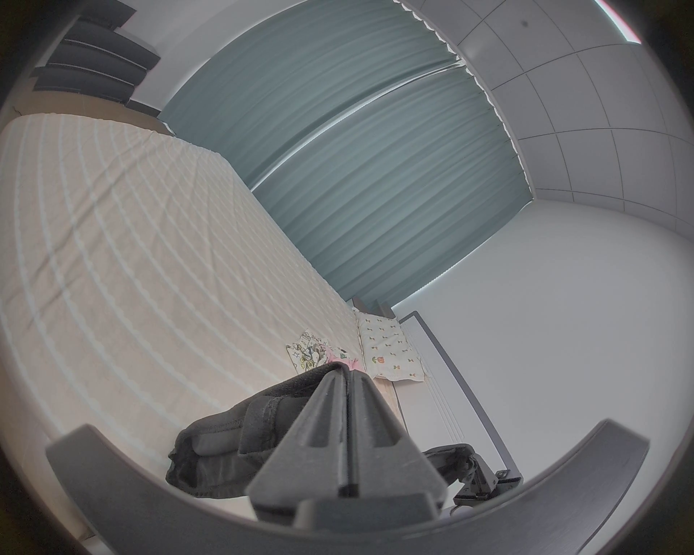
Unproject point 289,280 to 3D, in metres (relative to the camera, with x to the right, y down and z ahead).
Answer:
(-0.294, 0.016, 0.941)

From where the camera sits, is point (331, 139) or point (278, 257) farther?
point (331, 139)

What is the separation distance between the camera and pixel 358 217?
64.50 inches

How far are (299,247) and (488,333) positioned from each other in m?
1.672

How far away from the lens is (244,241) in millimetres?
769

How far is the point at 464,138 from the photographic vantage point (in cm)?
137.9

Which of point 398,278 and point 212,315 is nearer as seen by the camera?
point 212,315

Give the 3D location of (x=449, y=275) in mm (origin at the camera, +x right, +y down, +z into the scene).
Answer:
(1049, -20, 1765)

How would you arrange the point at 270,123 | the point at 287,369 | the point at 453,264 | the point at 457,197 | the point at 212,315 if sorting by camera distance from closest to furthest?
the point at 212,315 → the point at 287,369 → the point at 270,123 → the point at 457,197 → the point at 453,264

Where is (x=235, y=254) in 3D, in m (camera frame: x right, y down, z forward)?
(-0.426, -0.087, 0.654)

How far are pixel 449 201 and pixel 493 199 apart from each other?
575 millimetres

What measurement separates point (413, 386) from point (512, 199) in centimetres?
219.7

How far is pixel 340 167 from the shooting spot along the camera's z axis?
1.469 meters

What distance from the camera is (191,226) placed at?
19.79 inches

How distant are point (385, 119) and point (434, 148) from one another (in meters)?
0.518

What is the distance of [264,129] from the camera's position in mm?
1288

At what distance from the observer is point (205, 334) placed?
0.367m

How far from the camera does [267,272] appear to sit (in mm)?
792

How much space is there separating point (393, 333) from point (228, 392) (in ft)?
4.221

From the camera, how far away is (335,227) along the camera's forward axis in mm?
1664

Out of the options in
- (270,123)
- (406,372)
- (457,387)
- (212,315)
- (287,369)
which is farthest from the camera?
(270,123)

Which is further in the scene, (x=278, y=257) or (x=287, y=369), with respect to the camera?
(x=278, y=257)

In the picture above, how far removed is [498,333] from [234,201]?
176.4cm
